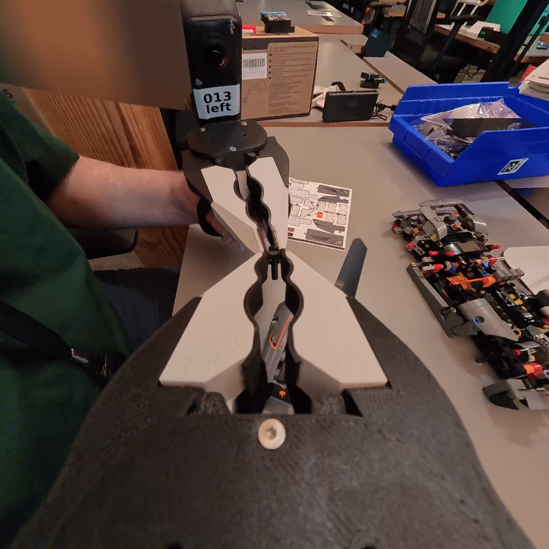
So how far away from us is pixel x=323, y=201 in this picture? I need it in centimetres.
40.2
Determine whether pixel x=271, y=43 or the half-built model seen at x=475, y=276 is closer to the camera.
half-built model seen at x=475, y=276
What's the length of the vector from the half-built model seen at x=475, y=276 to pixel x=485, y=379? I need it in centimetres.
11.9
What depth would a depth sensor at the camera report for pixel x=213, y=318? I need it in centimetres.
8.4
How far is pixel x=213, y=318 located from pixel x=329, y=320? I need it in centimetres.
4.2
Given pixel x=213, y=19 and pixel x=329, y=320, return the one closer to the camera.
pixel x=329, y=320
